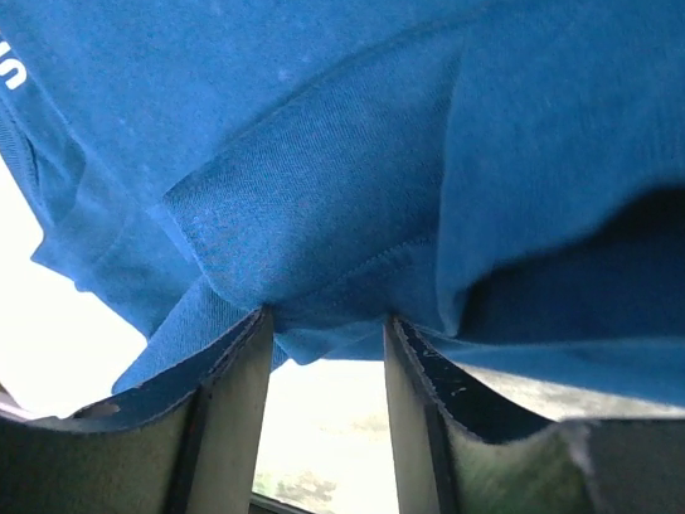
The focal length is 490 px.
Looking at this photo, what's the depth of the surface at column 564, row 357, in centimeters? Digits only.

14.0

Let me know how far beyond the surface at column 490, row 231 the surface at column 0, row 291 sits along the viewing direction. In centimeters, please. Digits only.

18.2

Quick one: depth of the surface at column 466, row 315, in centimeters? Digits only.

13.4

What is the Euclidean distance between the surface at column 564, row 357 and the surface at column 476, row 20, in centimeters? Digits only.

9.4

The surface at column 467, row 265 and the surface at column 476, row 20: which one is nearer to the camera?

surface at column 476, row 20

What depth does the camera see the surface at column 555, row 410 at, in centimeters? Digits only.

16.6

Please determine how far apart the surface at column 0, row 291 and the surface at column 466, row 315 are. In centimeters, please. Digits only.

29.2

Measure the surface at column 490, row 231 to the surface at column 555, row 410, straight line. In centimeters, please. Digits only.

8.6

